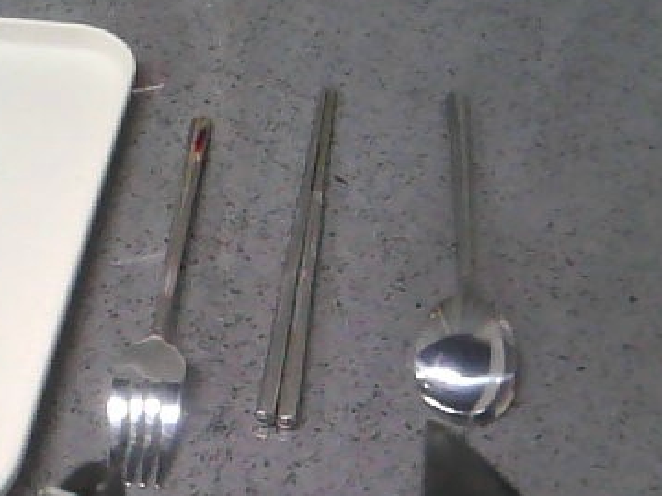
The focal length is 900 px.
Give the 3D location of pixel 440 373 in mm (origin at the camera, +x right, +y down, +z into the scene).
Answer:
(38, 45, 323)

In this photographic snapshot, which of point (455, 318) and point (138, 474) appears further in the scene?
point (455, 318)

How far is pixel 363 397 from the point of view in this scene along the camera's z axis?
315mm

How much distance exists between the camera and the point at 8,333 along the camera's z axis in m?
0.318

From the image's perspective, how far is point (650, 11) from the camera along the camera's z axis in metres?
0.498

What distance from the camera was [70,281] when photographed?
1.064 feet

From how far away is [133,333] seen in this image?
1.068ft

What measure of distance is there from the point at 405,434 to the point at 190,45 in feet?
0.782

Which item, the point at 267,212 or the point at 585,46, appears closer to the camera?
the point at 267,212

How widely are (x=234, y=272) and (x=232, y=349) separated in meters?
0.037

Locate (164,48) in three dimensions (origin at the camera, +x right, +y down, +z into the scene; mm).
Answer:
(-82, -99, 447)

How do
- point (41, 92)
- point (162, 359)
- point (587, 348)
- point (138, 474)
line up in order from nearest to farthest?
1. point (138, 474)
2. point (162, 359)
3. point (587, 348)
4. point (41, 92)

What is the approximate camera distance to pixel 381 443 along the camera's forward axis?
0.995 ft

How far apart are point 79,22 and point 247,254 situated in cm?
18.0

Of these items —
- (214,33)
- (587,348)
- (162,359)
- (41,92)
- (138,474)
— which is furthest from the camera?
(214,33)

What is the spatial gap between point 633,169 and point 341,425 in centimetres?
18.8

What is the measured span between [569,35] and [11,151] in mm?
282

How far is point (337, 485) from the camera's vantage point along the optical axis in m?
0.291

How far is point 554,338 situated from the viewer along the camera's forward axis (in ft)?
1.117

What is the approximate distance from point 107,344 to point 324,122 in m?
0.153

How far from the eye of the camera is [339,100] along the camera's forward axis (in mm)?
429

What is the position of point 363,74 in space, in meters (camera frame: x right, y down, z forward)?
(0.015, -0.084, 0.444)

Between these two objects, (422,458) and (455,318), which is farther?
(455,318)
